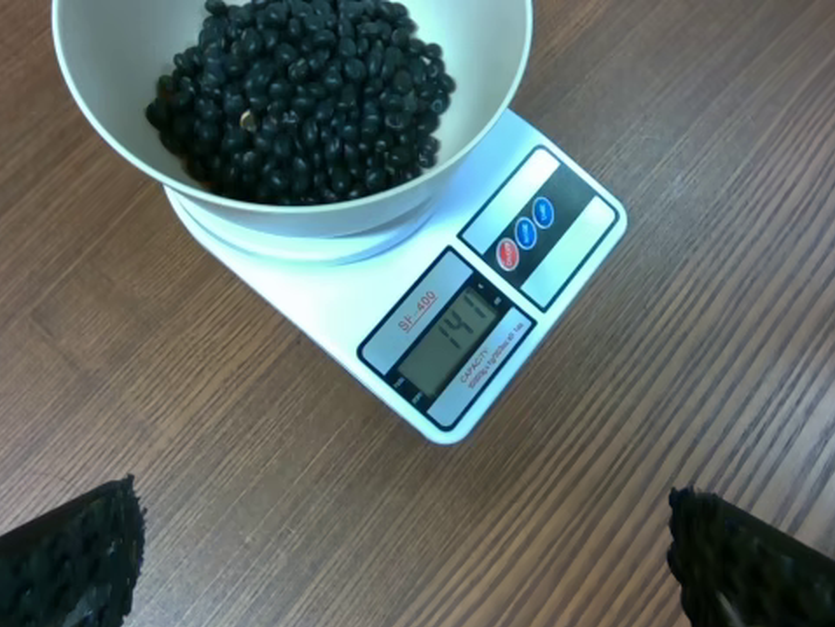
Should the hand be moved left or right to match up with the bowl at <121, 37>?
left
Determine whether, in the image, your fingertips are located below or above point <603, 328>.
below
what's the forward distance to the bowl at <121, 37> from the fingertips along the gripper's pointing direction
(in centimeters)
17.5
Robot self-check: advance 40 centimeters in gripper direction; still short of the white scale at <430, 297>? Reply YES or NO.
NO
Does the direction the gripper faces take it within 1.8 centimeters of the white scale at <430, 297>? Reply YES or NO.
NO
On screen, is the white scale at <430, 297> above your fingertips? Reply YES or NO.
YES
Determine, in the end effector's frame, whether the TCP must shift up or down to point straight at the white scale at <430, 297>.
down
